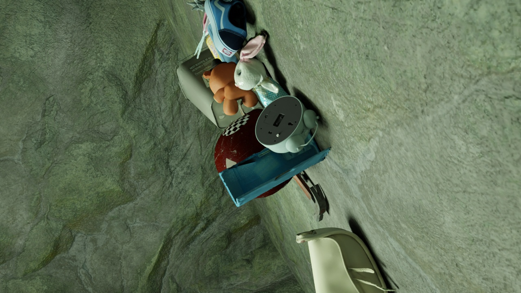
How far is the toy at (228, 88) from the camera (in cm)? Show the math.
Edges: (216, 59), (247, 107)
Actual size ≈ 15.3 cm
Size in pixels = √((247 - 216)² + (107 - 59)²) = 57 px
Focal length ≈ 370 px
Distance from the camera = focal length × actual size / size in pixels = 370 × 15.3 / 57 = 99.3 cm
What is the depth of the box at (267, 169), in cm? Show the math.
Edges: (232, 200), (328, 148)
Actual size ≈ 23.9 cm
Size in pixels = √((328 - 232)² + (200 - 148)²) = 109 px
Distance from the camera = focal length × actual size / size in pixels = 370 × 23.9 / 109 = 81.1 cm
